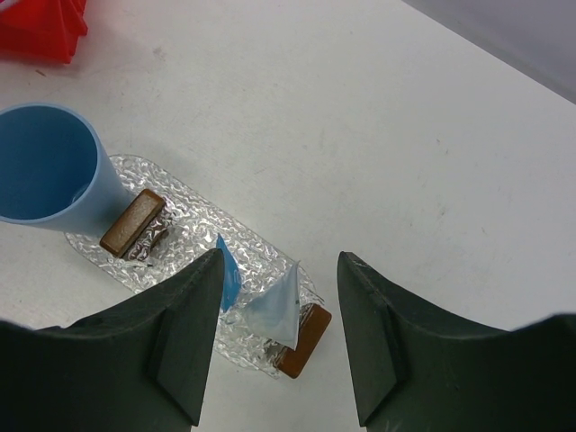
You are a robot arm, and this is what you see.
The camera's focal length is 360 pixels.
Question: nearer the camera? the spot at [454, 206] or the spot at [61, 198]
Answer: the spot at [61, 198]

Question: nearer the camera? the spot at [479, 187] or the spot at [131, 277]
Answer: the spot at [131, 277]

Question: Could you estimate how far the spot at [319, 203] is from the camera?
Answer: 39.7 cm

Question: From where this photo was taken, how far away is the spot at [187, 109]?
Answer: 40.1 cm

